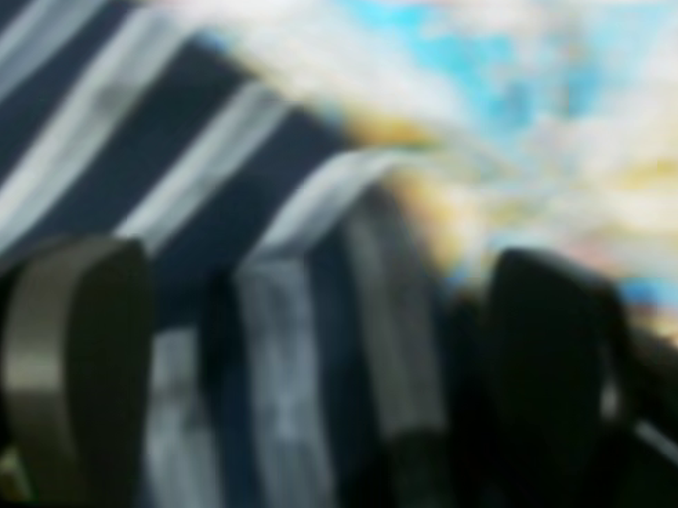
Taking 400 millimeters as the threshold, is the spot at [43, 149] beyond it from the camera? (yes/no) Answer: No
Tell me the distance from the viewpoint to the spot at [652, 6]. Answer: About 183 millimeters from the camera.
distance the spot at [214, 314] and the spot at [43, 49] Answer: Close to 71 millimeters.
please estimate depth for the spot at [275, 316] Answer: Maybe 165 millimeters.
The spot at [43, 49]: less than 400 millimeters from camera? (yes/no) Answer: Yes
